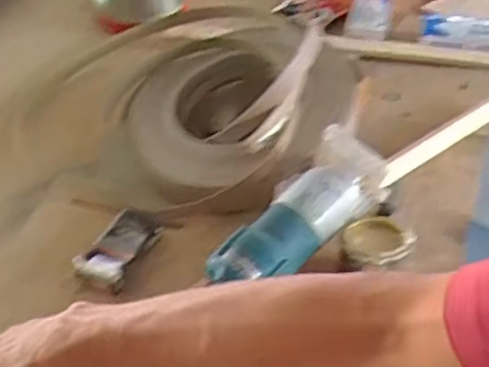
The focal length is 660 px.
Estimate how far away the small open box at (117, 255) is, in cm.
75.9
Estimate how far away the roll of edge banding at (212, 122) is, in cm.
88.9
